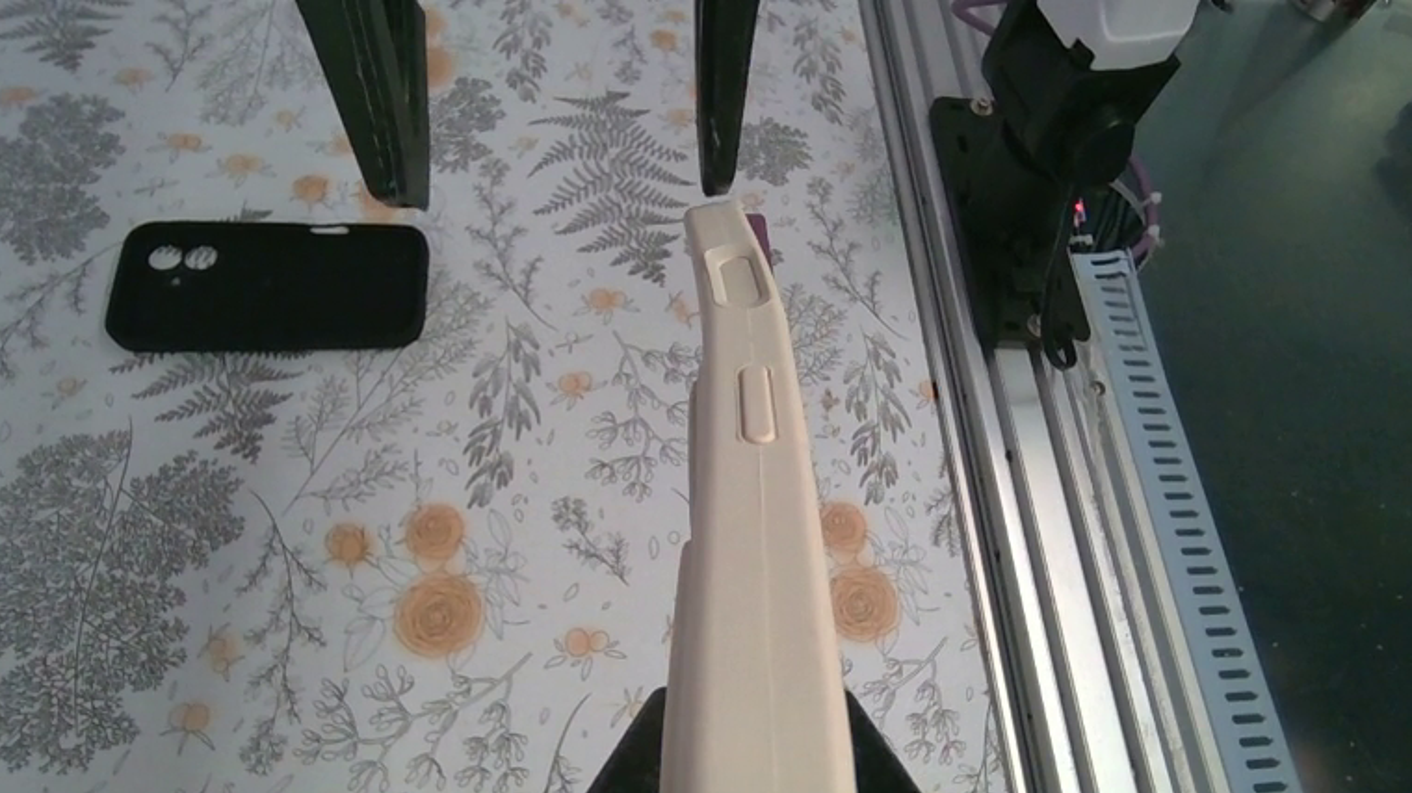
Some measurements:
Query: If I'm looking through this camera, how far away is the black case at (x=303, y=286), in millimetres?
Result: around 426 mm
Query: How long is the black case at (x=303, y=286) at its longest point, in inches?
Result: around 6.2 in
